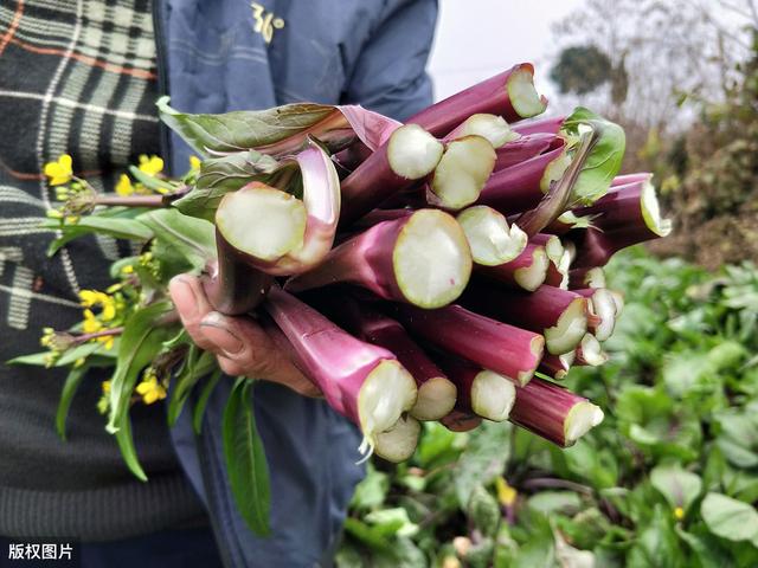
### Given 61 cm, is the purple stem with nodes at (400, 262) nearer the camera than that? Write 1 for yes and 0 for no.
1

